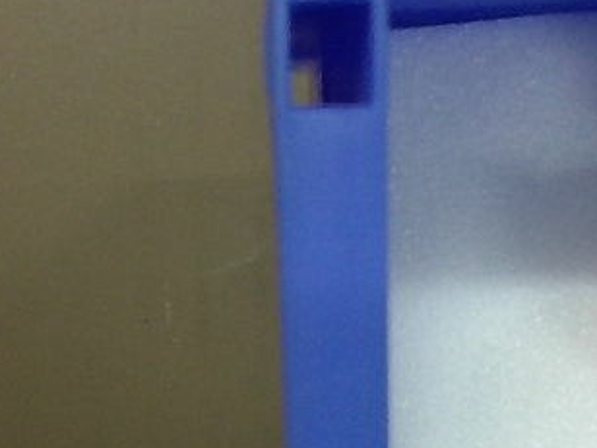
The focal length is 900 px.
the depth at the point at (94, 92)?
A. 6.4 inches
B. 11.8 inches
B.
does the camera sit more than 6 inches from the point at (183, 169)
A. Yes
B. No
A.
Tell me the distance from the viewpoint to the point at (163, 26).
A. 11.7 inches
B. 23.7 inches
A.
